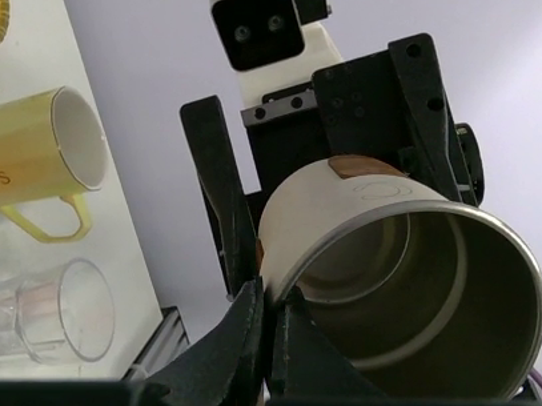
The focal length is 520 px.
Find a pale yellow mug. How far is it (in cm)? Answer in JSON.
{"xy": [29, 148], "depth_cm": 37.7}
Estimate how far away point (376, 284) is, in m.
0.20
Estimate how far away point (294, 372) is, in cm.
8.3
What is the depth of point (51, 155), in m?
0.38
